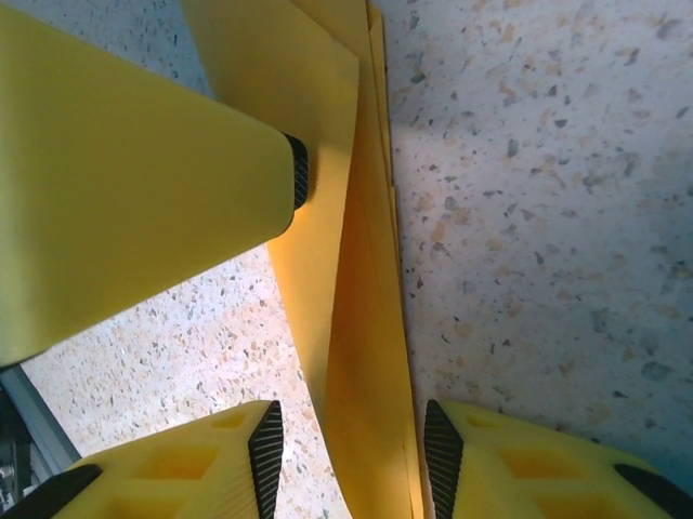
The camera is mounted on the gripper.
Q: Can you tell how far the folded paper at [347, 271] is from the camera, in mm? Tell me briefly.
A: The camera sees the folded paper at [347, 271] at a depth of 103 mm.
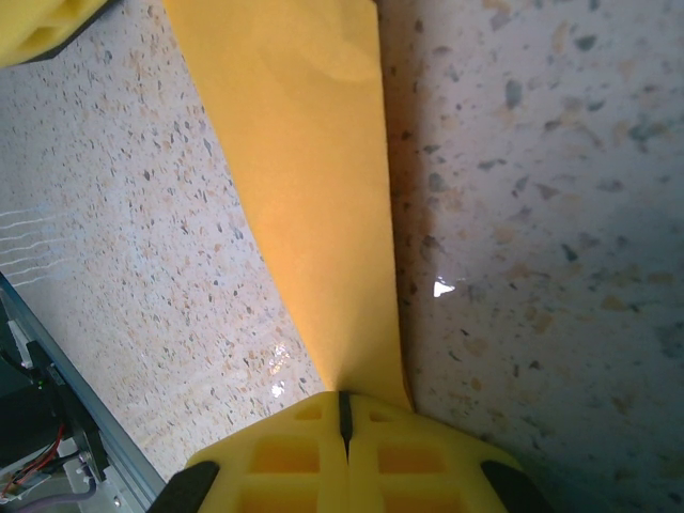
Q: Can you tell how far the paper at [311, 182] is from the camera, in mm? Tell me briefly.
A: The camera sees the paper at [311, 182] at a depth of 76 mm.
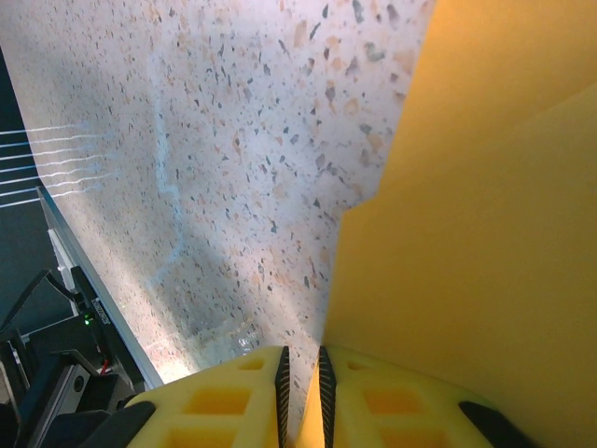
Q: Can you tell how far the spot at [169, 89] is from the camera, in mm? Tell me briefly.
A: The camera sees the spot at [169, 89] at a depth of 124 mm.
